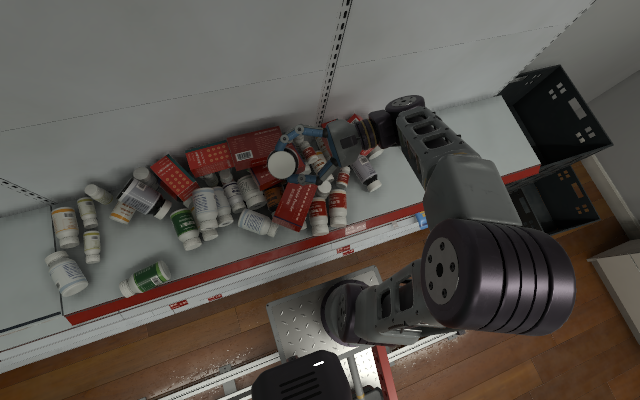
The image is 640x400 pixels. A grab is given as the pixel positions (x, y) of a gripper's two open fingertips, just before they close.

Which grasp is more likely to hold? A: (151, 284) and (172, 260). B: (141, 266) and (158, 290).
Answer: B

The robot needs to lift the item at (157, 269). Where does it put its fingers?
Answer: [[140, 267], [151, 293]]

